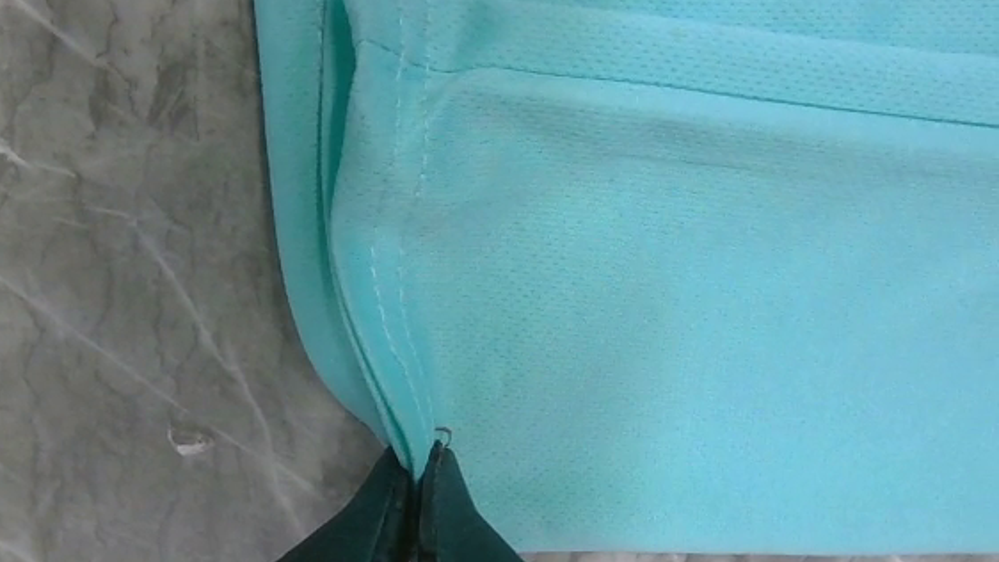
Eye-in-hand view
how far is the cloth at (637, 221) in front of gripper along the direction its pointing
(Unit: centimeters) 3.1 cm
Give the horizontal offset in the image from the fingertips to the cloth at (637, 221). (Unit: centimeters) Right by 4.3 cm
